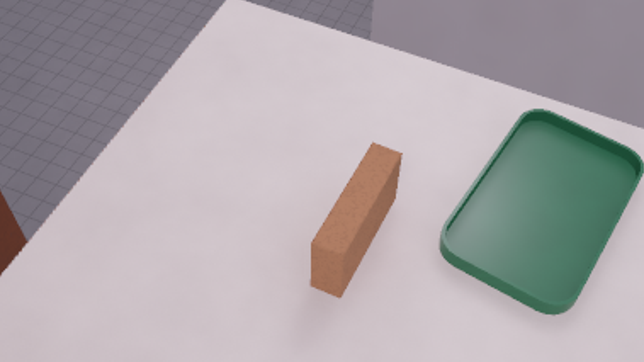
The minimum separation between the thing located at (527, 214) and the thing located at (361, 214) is 1.3 in.
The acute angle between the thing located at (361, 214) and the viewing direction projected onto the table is 25°.
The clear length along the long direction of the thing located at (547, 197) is 5.0 in.
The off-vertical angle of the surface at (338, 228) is 90°.
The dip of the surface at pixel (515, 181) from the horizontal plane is 0°.
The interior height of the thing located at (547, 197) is 0.3 in.
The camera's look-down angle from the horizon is 51°.
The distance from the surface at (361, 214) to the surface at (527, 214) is 4.4 in.
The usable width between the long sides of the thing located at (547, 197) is 3.0 in.
